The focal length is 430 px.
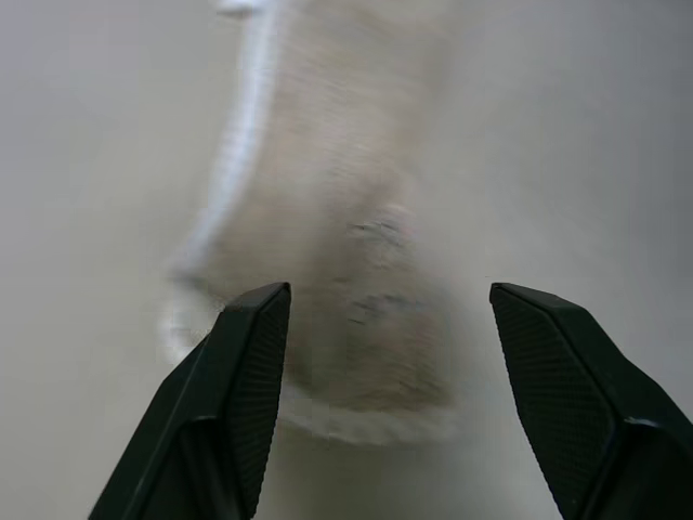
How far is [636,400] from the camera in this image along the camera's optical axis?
2.36 inches

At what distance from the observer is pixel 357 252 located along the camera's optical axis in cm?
15.5

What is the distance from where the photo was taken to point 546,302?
0.081 m

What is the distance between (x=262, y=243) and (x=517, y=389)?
0.099 meters

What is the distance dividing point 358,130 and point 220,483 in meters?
0.141

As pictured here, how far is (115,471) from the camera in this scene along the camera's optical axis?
55 mm

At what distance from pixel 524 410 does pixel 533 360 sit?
12 millimetres

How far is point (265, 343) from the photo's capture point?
0.256 feet

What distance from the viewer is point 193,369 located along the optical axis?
6.6 centimetres

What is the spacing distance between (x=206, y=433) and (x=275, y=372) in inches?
1.03

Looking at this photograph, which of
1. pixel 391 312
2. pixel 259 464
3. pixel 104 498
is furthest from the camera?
pixel 391 312

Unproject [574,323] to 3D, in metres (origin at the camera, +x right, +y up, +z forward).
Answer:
(0.040, -0.011, 0.074)

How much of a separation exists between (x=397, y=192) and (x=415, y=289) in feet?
0.134

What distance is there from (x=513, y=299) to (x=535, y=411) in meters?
0.023

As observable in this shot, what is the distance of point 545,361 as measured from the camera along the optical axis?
0.076 meters

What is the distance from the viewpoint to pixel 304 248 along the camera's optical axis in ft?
0.508

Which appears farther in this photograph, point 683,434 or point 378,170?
point 378,170

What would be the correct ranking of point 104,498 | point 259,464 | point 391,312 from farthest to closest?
1. point 391,312
2. point 259,464
3. point 104,498

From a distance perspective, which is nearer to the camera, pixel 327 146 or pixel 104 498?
pixel 104 498

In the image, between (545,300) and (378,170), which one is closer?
(545,300)

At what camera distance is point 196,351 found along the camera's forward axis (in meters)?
0.069

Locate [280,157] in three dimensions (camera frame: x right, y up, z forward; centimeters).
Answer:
(-2.6, 4.1, 16.9)

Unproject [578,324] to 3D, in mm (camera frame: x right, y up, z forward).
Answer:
(40, -11, 73)
